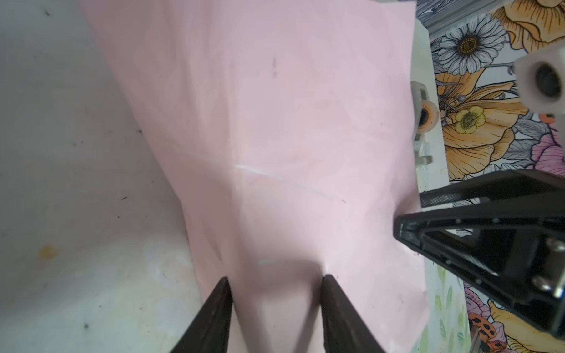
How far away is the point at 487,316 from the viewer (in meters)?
0.55

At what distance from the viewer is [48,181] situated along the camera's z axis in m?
0.10

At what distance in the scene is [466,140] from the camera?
1.771 feet

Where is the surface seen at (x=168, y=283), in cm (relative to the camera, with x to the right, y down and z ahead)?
(-6.9, 6.1, 12.8)

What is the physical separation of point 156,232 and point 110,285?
0.03 metres

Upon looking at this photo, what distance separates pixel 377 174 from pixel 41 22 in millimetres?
186

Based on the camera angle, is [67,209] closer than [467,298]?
Yes

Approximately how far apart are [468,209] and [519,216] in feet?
0.06

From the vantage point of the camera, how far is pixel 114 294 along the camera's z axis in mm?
112

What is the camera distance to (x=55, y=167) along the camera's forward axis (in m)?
0.10

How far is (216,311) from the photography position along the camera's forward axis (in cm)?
7.4

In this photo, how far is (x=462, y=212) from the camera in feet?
0.41

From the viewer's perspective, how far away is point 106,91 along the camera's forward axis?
114mm

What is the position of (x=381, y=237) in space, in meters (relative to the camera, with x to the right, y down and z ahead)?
(0.060, 0.035, 0.131)

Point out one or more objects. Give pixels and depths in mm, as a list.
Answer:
- pale tape dispenser [423, 116]: 293 mm

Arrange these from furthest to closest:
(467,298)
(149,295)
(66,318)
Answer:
(467,298) > (149,295) > (66,318)

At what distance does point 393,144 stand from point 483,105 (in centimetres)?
60.1

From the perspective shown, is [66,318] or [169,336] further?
[169,336]
